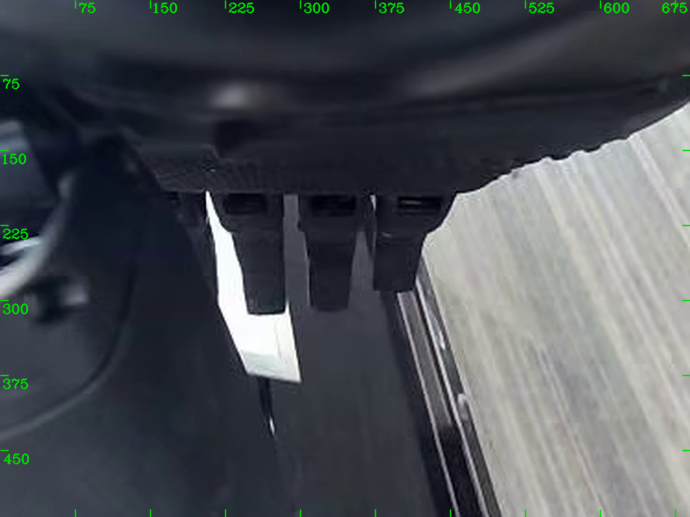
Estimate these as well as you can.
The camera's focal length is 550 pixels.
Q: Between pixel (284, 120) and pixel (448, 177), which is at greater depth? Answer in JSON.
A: {"result": "pixel (448, 177)"}
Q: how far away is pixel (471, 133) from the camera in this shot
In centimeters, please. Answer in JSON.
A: {"result_cm": 6.9}
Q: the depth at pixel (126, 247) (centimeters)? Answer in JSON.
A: {"result_cm": 5.8}
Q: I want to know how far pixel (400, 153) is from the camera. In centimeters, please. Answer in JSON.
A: {"result_cm": 7.4}
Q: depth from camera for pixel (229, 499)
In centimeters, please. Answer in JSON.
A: {"result_cm": 7.3}
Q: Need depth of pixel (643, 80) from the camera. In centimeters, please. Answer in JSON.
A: {"result_cm": 6.3}
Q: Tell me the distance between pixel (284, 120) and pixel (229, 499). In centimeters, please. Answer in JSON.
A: {"result_cm": 4.9}
